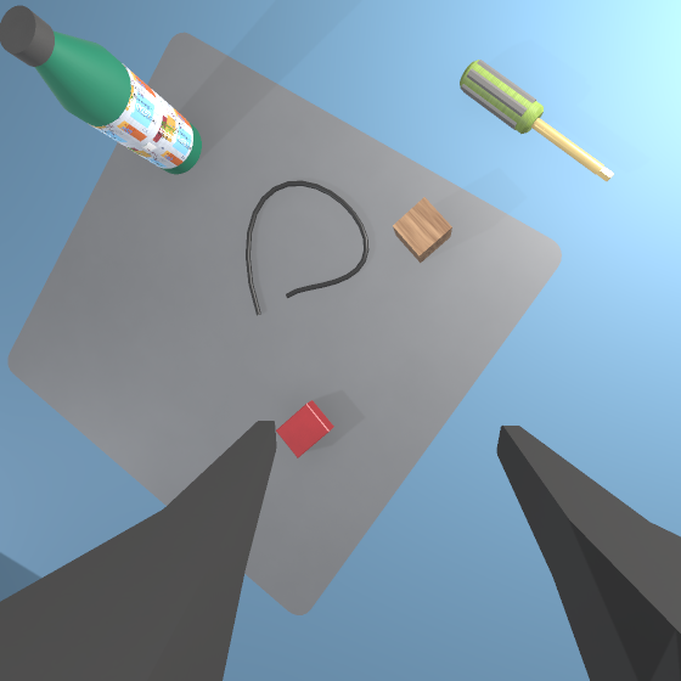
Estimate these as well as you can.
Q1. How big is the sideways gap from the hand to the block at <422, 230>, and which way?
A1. 0.046 m to the right.

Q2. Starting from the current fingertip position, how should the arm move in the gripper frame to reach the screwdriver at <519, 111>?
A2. 0.122 m to the right, 0.120 m up and 0.272 m forward.

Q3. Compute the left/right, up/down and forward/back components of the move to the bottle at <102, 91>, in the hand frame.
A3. 0.198 m to the left, 0.130 m up and 0.239 m forward.

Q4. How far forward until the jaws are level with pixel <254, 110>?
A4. 0.352 m.

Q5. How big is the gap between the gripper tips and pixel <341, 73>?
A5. 0.383 m.

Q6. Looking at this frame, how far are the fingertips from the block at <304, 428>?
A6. 0.263 m.

